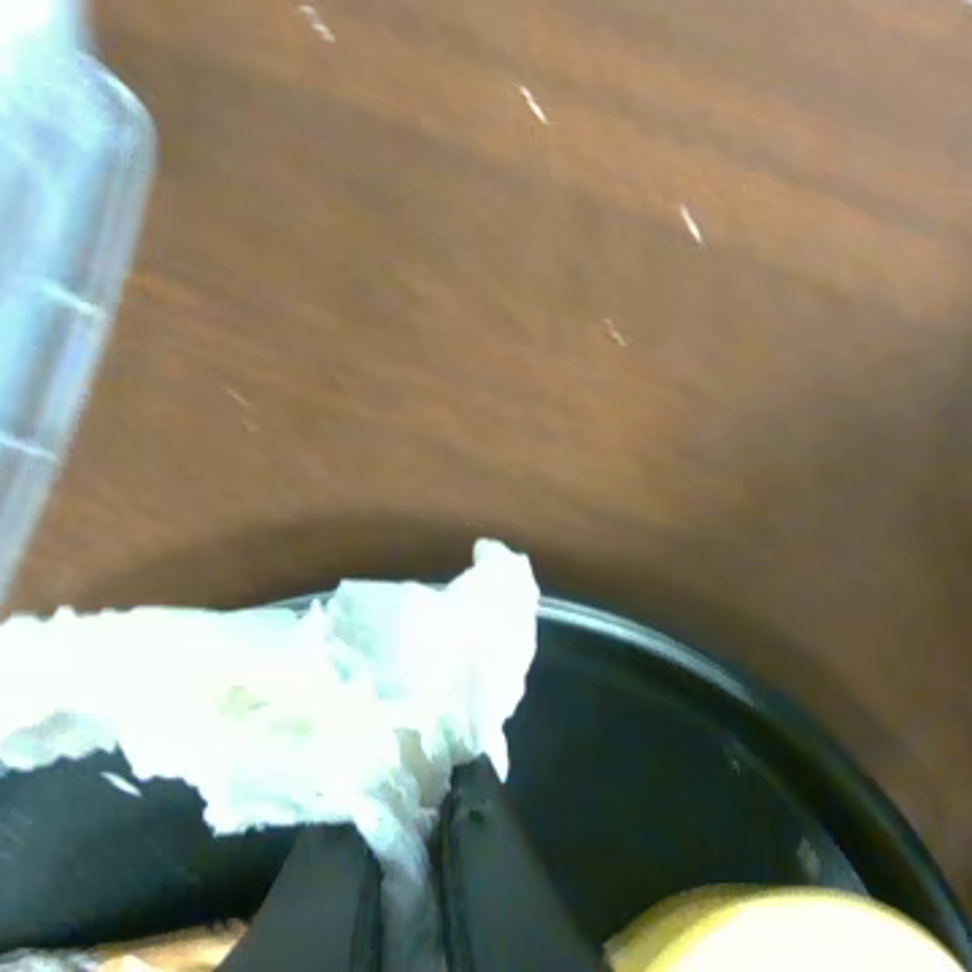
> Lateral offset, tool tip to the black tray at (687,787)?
0.083 m right
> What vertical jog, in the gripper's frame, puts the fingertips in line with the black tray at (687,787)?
0.134 m down
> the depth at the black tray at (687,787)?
approximately 0.277 m
